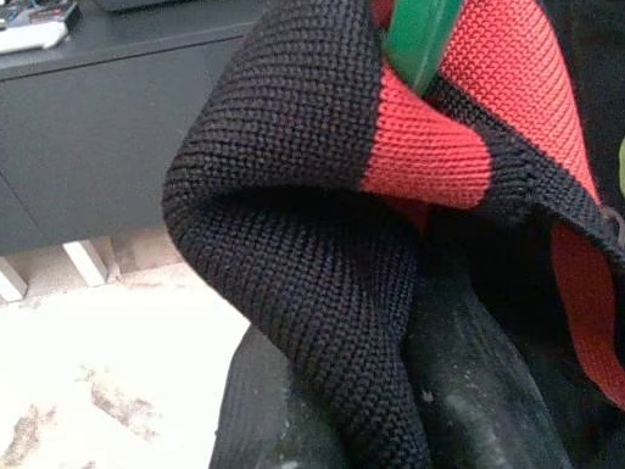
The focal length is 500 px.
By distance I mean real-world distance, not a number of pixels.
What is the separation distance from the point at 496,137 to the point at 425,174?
12mm

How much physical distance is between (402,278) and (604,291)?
0.096 ft

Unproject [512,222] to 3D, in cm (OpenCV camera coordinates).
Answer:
(2.5, -0.2, 6.2)

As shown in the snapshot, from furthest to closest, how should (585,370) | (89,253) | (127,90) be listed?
(89,253)
(127,90)
(585,370)

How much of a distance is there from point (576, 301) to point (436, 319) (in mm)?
23

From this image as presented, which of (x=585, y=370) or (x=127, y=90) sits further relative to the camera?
(x=127, y=90)

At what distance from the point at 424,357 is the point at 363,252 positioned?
0.015m

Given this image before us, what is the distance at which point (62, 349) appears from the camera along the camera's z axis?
968mm

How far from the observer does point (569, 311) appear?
2.90 inches

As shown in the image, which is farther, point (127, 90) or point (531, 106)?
point (127, 90)

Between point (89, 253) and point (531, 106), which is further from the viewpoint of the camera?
point (89, 253)

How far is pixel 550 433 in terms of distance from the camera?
0.059m

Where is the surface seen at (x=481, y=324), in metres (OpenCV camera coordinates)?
(0.023, 0.012, 0.068)

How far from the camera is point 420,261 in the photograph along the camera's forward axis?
0.072 meters

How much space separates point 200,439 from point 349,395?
2.702 ft

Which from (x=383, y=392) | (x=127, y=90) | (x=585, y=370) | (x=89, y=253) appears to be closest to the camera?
(x=383, y=392)

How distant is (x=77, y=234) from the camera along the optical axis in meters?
0.850

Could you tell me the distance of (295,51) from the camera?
0.054 m

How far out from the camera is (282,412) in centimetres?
5.6

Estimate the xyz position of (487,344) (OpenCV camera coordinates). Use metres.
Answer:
(0.023, 0.015, 0.065)

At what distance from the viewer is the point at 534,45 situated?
0.061 meters

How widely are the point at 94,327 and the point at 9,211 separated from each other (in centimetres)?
29.8

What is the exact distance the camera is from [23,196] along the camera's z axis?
0.787m
